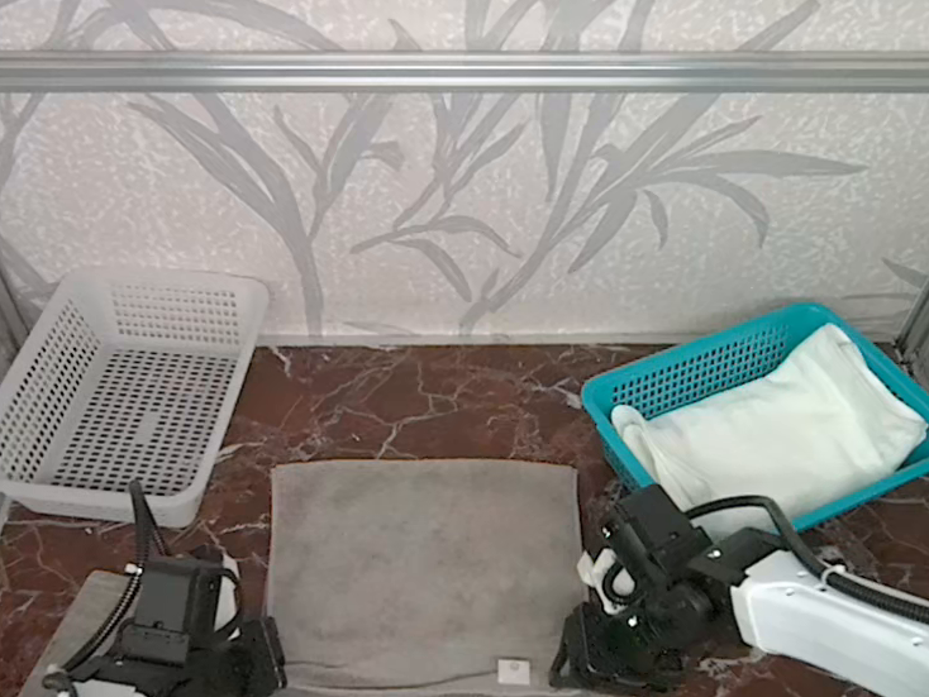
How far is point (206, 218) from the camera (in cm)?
114.1
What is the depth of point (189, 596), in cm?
72.6
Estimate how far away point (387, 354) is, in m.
1.239
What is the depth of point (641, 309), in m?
1.265
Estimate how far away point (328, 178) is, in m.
1.102
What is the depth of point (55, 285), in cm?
119.1
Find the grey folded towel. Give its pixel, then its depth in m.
(417, 604), 0.985 m
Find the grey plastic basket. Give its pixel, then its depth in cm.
(128, 382), 120.4 cm
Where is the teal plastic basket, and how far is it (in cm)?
(714, 362), 112.9 cm
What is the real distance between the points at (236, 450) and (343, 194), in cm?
33.7
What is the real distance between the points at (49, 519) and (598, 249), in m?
0.740
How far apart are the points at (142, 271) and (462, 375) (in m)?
0.434
